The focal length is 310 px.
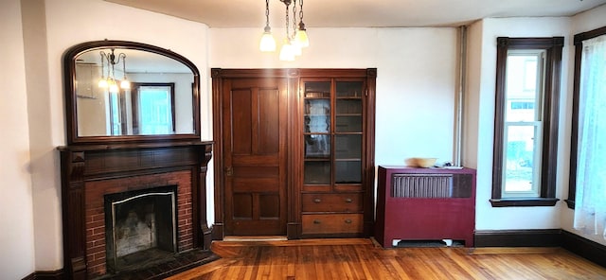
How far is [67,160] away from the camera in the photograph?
8.45 feet

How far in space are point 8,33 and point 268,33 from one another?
6.88ft

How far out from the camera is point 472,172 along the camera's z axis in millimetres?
3492

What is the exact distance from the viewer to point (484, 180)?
3.54 metres

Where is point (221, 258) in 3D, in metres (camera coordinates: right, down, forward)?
(-0.88, 1.27, 3.33)

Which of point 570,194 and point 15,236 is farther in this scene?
point 570,194

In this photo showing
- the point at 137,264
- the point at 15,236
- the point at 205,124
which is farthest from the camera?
the point at 205,124

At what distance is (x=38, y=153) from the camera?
2588 millimetres

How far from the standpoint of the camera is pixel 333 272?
9.80ft

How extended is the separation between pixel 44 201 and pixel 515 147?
15.6ft

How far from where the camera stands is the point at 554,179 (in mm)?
3469

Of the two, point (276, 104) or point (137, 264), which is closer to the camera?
point (137, 264)

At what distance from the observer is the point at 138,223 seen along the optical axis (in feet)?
10.7

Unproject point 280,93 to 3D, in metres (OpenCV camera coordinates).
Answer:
(-0.27, -0.57, 3.79)

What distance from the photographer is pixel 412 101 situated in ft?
12.6

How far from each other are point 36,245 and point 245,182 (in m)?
2.01

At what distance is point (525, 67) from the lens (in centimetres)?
354

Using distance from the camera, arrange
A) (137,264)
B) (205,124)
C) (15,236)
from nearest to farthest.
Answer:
(15,236), (137,264), (205,124)

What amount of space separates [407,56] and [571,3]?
1.57 metres

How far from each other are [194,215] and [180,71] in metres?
1.61

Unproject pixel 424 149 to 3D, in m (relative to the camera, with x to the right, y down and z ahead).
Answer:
(1.52, 0.12, 3.87)

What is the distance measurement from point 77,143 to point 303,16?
2.49m

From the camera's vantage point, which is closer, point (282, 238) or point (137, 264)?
point (137, 264)
